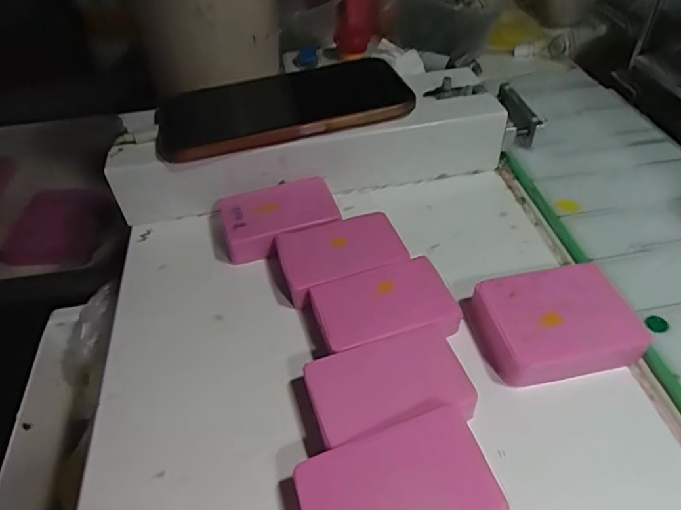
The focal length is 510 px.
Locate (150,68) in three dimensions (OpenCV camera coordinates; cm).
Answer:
(-23.2, -22.8, 61.7)

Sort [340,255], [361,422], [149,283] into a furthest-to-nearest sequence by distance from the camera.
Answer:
[149,283]
[340,255]
[361,422]

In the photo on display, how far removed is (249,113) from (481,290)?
255 mm

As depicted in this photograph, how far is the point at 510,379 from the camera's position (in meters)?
0.235

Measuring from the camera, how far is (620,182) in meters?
0.325

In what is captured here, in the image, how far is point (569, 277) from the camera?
0.261 m

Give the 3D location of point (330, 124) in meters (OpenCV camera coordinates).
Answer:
(-0.006, -0.080, 0.312)

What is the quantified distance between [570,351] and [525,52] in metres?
0.392

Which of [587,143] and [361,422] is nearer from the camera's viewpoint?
[361,422]

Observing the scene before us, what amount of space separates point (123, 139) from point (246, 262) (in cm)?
11.5

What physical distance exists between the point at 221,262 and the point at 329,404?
0.128m

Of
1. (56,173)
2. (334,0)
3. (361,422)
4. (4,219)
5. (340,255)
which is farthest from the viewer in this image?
(56,173)

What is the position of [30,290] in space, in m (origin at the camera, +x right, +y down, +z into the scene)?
(-0.240, 0.027, 0.391)

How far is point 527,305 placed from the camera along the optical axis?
24.9 centimetres

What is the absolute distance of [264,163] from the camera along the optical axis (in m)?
0.321

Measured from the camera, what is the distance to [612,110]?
397 millimetres

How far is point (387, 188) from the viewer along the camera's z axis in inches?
13.80

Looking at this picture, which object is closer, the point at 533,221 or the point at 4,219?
the point at 533,221

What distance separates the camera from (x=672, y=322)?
25.2 centimetres

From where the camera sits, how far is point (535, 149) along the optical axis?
35.0cm

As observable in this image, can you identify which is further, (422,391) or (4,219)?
(4,219)

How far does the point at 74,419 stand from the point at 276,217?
7.93 inches

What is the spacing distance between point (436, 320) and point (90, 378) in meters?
0.264
